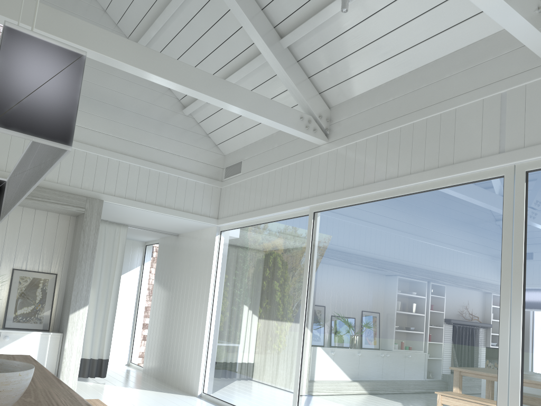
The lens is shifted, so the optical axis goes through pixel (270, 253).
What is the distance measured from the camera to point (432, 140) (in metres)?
3.84

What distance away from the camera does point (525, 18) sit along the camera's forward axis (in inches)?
109

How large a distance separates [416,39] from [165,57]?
83.3 inches

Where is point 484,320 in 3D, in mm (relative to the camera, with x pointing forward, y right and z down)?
(3277, 1508, 464)

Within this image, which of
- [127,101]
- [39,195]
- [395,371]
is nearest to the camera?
[395,371]

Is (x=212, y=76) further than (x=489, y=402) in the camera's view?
Yes

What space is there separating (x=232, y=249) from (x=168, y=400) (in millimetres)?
2152

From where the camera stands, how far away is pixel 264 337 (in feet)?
18.0

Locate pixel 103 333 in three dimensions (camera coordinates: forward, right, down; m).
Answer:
(7.07, -2.54, 1.21)

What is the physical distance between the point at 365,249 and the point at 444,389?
55.9 inches

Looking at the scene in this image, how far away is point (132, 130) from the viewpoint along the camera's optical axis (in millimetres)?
6082

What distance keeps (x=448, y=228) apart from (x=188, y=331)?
445cm

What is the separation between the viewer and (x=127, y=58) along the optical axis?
3731 mm

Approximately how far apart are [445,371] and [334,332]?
1.24 m

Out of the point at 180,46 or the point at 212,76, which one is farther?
the point at 180,46

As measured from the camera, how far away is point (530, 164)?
316 cm

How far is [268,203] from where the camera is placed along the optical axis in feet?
18.8

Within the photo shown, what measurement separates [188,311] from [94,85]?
133 inches

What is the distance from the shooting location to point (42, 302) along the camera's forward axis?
565 centimetres

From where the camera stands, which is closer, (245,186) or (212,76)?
(212,76)

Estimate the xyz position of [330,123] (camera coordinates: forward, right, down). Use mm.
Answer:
(4964, 639, -1392)

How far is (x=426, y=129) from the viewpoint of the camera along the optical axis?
392 cm

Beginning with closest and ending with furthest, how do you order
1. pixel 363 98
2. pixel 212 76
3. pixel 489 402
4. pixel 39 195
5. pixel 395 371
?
pixel 489 402
pixel 395 371
pixel 212 76
pixel 363 98
pixel 39 195
